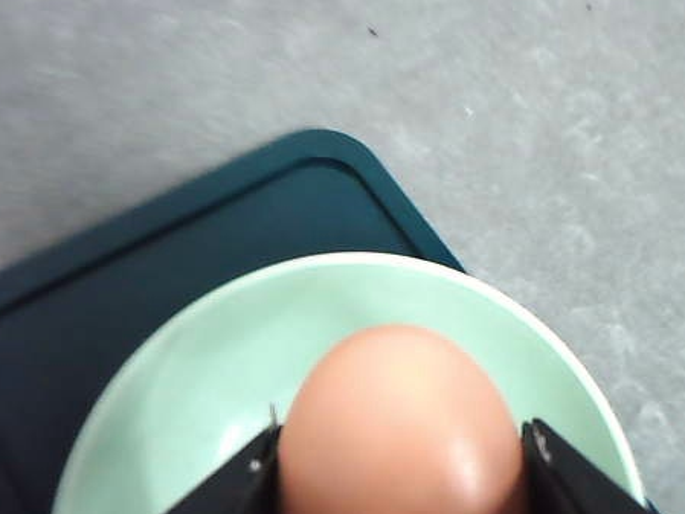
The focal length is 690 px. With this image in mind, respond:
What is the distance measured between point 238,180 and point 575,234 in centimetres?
13.4

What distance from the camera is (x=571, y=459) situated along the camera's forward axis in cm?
10.6

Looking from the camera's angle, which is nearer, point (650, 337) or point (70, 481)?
point (70, 481)

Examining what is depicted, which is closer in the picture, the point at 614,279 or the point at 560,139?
the point at 614,279

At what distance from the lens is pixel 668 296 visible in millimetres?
266

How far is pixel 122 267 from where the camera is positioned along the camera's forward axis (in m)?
0.246

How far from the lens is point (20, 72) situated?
28.3cm

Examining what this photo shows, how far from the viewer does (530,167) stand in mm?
286

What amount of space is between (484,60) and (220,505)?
258mm

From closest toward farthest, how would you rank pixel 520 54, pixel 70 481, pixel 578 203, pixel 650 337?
pixel 70 481
pixel 650 337
pixel 578 203
pixel 520 54

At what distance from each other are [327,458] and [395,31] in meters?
0.245

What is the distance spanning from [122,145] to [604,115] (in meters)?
0.203

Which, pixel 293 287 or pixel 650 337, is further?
pixel 650 337

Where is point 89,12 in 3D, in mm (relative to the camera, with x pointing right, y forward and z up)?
(-102, 299, 99)

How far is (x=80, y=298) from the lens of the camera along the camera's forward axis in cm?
24.0

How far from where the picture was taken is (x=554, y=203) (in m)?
0.280

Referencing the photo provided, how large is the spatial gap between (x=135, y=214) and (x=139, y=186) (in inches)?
0.66

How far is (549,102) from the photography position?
302mm

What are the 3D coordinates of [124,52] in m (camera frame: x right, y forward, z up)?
(-0.087, 0.292, 0.082)

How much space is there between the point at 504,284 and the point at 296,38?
0.139 m

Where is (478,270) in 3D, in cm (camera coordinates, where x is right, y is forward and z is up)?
(5.2, 26.2, -0.5)

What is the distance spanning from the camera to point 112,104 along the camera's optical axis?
0.280 meters

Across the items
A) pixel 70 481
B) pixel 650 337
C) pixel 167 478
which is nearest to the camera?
pixel 70 481
